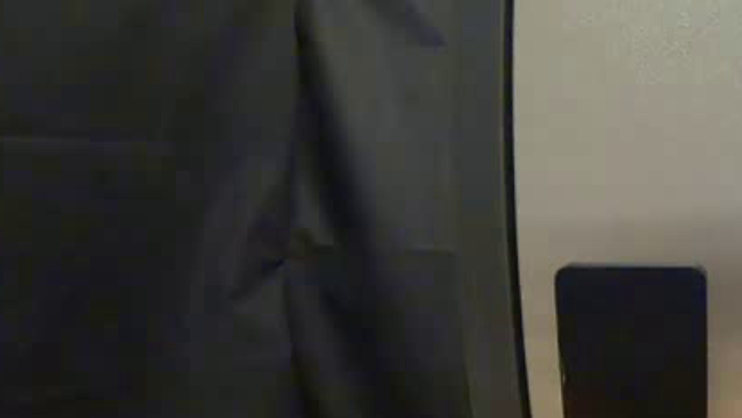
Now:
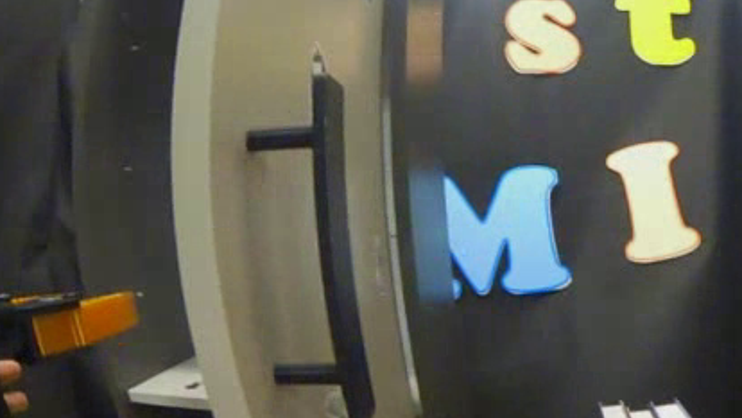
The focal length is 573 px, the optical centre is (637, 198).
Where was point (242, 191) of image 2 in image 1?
moved
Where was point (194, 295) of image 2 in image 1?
moved
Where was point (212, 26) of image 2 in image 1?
moved
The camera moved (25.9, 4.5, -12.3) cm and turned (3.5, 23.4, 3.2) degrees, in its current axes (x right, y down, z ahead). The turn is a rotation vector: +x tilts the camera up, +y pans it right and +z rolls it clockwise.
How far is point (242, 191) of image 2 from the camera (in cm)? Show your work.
Match in image 1: it moved, so can't triangulate
Estimated depth: about 16.8 cm
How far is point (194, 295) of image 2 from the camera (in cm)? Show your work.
Match in image 1: it moved, so can't triangulate
Estimated depth: about 13.7 cm
